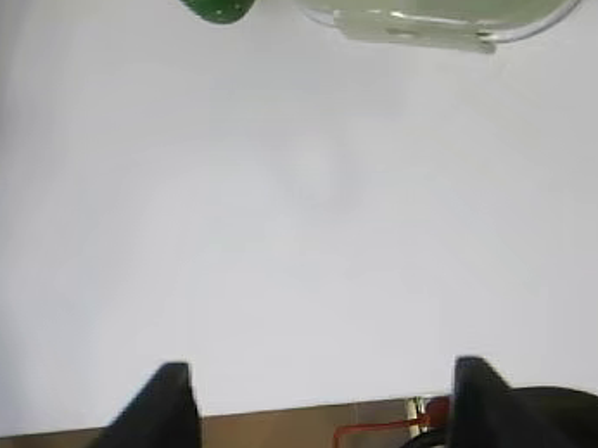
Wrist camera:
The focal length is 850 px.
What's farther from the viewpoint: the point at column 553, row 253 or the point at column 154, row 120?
point at column 154, row 120

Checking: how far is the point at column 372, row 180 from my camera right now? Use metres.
0.320

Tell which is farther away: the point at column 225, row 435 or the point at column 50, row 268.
point at column 225, row 435

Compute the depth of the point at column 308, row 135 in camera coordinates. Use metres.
0.334

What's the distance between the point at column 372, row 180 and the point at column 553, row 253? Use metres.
0.073

